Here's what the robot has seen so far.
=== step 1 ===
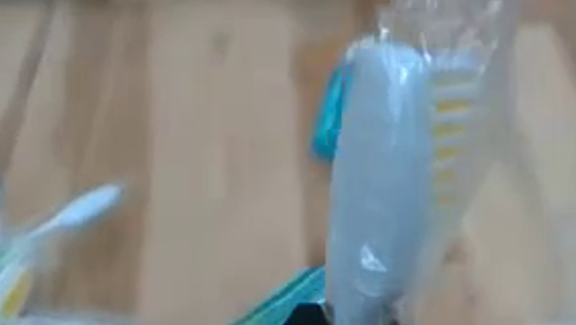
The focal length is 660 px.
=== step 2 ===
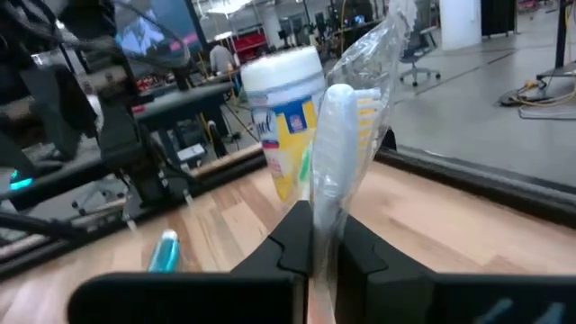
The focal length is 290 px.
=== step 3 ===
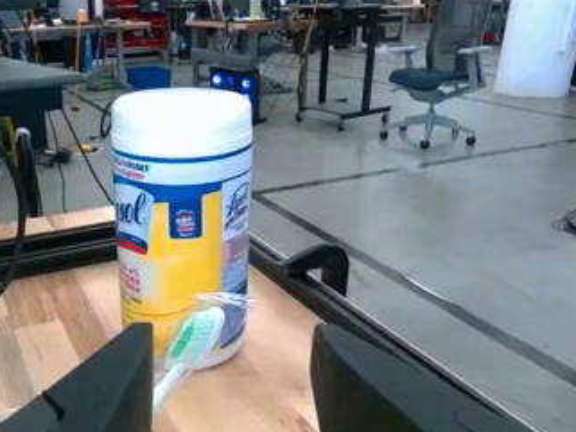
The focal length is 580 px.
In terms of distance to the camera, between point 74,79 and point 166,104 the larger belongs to point 74,79.
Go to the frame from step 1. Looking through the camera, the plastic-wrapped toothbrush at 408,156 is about 74 mm away.
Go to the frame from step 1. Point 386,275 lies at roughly 76 mm from the camera.
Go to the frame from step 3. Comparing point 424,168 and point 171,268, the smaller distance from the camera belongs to point 171,268.
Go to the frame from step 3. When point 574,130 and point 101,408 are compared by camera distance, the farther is point 574,130.
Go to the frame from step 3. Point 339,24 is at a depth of 5170 mm.
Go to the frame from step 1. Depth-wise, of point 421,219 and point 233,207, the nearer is point 421,219.
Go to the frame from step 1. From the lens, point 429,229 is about 76 mm away.
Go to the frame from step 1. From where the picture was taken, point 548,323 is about 306 mm away.
